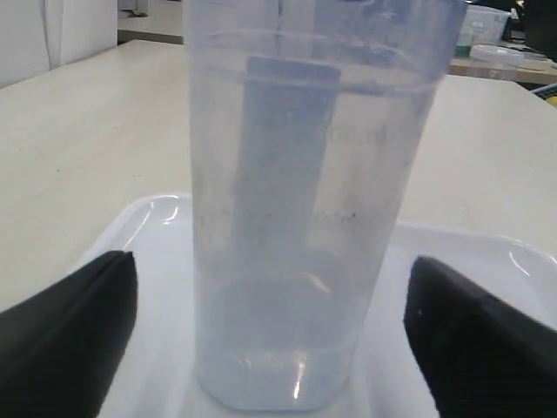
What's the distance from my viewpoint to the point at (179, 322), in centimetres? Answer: Around 20.3 cm.
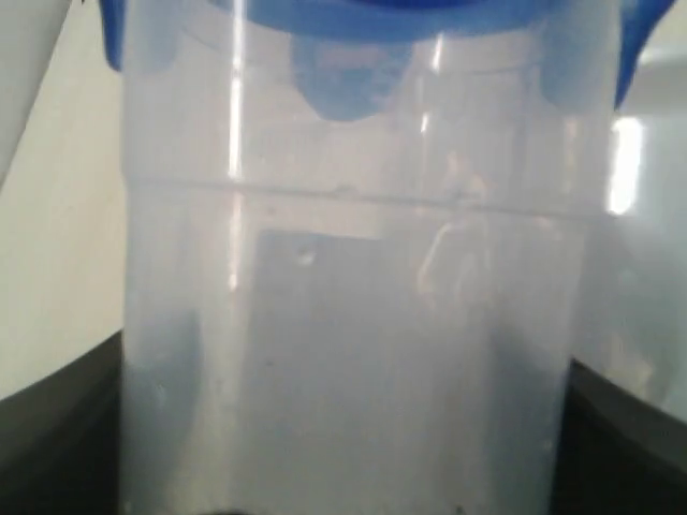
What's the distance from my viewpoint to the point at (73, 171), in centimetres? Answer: Around 34.2 cm.
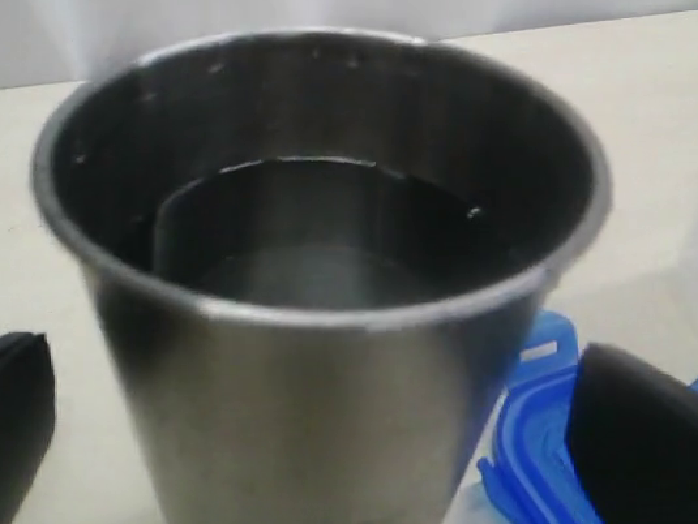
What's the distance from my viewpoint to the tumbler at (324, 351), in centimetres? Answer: Around 7.7 cm.
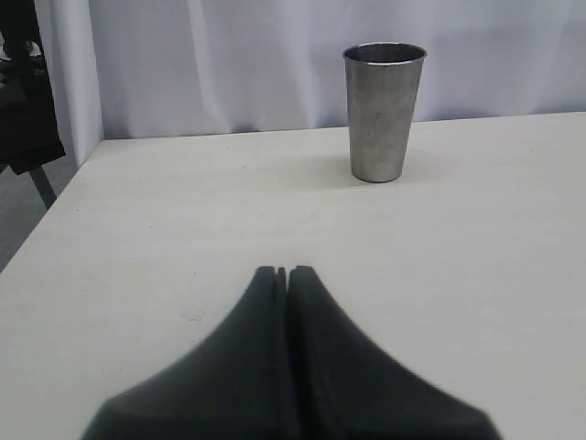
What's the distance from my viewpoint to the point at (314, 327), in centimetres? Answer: Around 8.3 cm.
